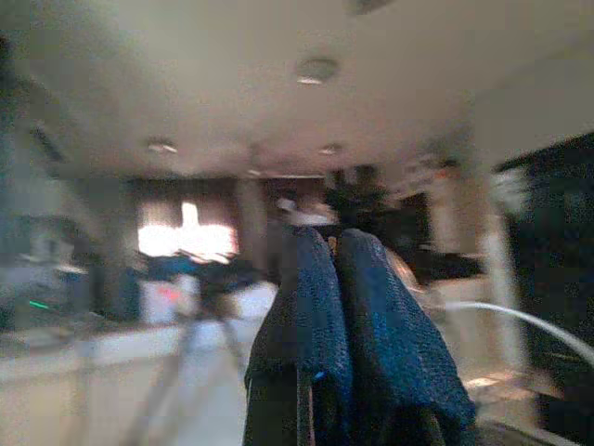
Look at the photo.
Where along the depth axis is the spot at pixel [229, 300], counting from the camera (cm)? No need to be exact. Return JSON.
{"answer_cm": 56}
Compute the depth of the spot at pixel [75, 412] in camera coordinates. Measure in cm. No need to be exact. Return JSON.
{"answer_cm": 47}
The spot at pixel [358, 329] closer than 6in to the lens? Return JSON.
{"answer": true}
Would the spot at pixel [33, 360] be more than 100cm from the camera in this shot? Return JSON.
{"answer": false}
